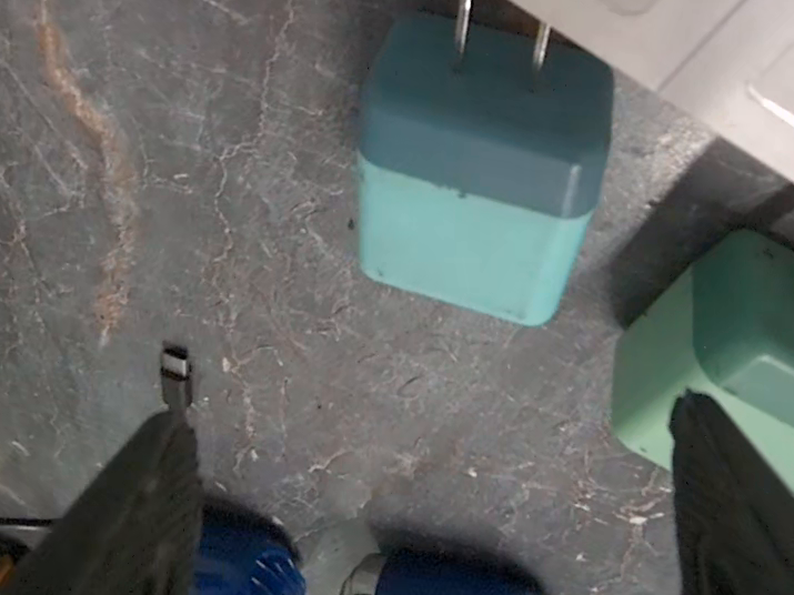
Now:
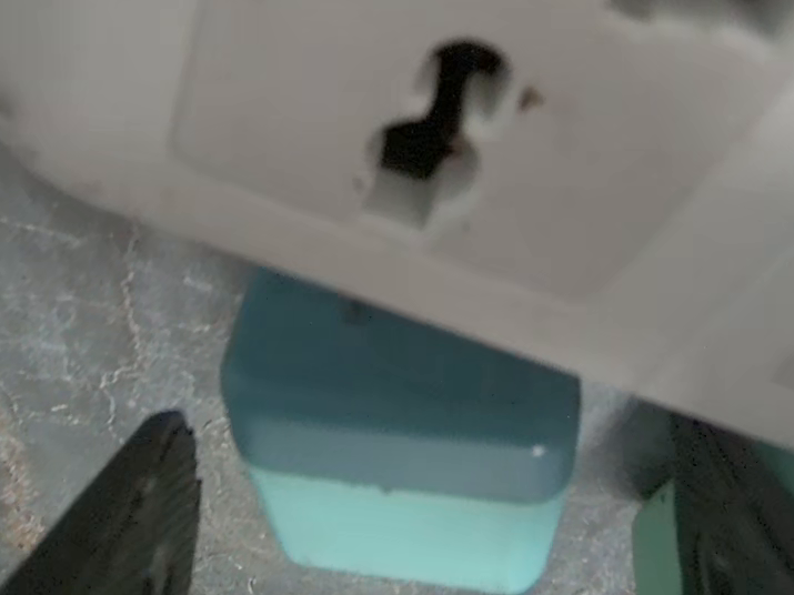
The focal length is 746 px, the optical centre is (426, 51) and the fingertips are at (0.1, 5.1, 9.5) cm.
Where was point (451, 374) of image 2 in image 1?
[522, 111]
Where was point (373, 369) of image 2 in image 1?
[468, 100]
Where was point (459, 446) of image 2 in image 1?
[523, 155]
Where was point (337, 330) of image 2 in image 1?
[446, 75]
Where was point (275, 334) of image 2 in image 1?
[401, 76]
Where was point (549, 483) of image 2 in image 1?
[581, 200]
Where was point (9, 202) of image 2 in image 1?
out of view
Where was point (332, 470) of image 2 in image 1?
[426, 170]
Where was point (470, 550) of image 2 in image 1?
[509, 265]
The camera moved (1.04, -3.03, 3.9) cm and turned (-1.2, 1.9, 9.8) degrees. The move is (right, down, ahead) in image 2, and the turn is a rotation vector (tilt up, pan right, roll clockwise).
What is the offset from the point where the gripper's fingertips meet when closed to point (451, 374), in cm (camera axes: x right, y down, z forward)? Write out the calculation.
In image 1: (522, 111)
Lens distortion: small
Without the rotation = (522, 111) rotated by (1.2, -1.9, -9.8) degrees = (504, 80)
Parallax in y = 80 - 374 = -294 px
Pixels from centre = 80 - 51 = 29 px
Depth = (focal length · move down - pixels from centre · move ahead) / parallax = (746 · (-3.03) - 29 · 3.9) / (-294) = (-2260.38 - 113.1) / (-294) = -2373.48 / (-294) = 8.1 cm
Right of the camera ≈ 0.3 cm
Down from the camera ≈ 3.3 cm
Offset = (right, down, depth) - fingertips = (0.3, 3.3, 8.1) - (0.1, 5.1, 9.5) = (0.2, -1.8, -1.4) cm
Would closing now pinch that exact spot? no
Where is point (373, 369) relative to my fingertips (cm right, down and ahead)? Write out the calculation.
In image 1: (468, 100)
Lens distortion: small
Without the rotation = (468, 100) rotated by (1.2, -1.9, -9.8) degrees = (450, 79)
Parallax in y = 79 - 369 = -290 px
Pixels from centre = 79 - 51 = 28 px
Depth = (focal length · move down - pixels from centre · move ahead) / parallax = (746 · (-3.03) - 28 · 3.9) / (-290) = (-2260.38 - 109.2) / (-290) = -2369.58 / (-290) = 8.2 cm
Right of the camera ≈ -0.6 cm
Down from the camera ≈ 3.3 cm
Offset = (right, down, depth) - fingertips = (-0.6, 3.3, 8.2) - (0.1, 5.1, 9.5) = (-0.7, -1.8, -1.3) cm
Would closing now pinch that exact spot? no
